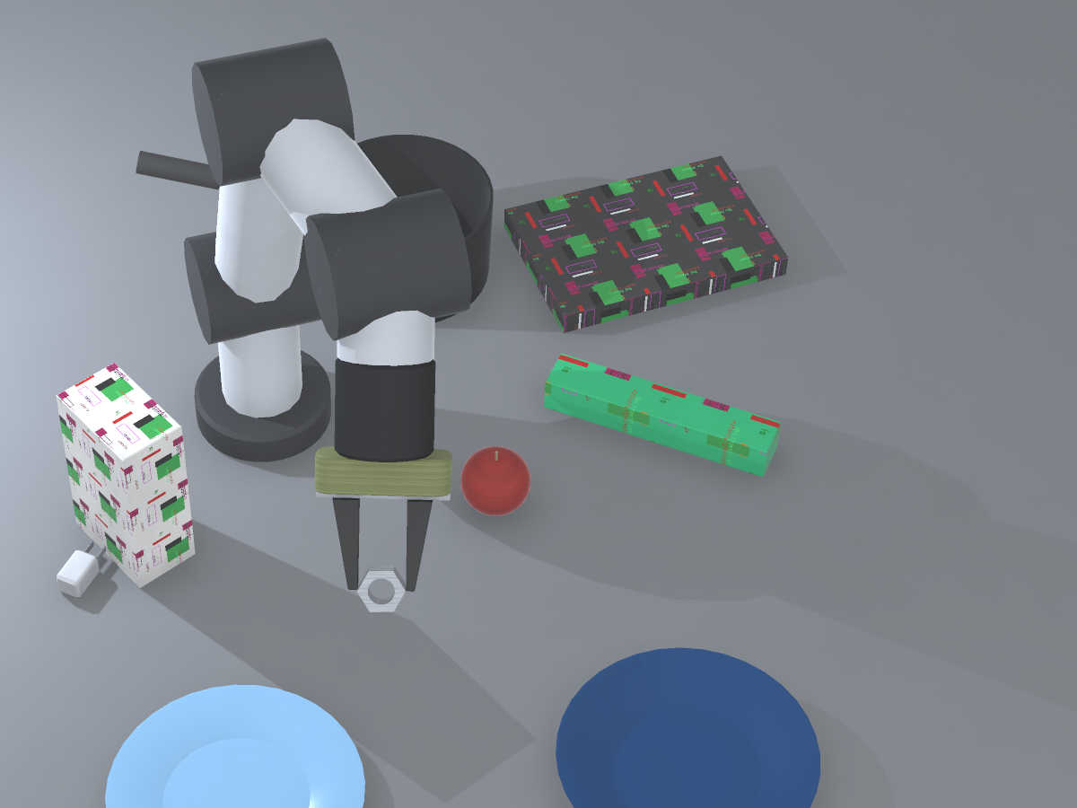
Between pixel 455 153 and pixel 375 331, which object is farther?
pixel 455 153

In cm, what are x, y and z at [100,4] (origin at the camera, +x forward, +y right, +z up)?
(269.4, -47.0, 42.8)

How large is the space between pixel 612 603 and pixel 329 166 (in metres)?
0.521

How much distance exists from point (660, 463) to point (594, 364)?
112 millimetres

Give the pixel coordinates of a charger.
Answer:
[79, 571]

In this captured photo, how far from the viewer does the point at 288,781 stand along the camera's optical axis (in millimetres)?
2029

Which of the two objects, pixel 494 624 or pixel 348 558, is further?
pixel 494 624

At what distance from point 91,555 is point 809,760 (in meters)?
0.637

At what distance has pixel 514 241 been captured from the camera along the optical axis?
2.459 meters

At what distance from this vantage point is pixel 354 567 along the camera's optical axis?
6.213ft

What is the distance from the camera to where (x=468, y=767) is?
6.721ft

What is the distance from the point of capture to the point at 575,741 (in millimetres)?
2048

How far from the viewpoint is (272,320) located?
215.2cm

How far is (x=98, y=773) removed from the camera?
6.669ft

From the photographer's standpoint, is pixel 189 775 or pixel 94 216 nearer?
pixel 189 775

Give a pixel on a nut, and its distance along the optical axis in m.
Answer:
(381, 603), 1.902 m

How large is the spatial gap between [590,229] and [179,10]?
1.837 ft

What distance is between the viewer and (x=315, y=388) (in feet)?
7.478

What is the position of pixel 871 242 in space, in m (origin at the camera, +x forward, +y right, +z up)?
(2.484, 0.330, 0.159)
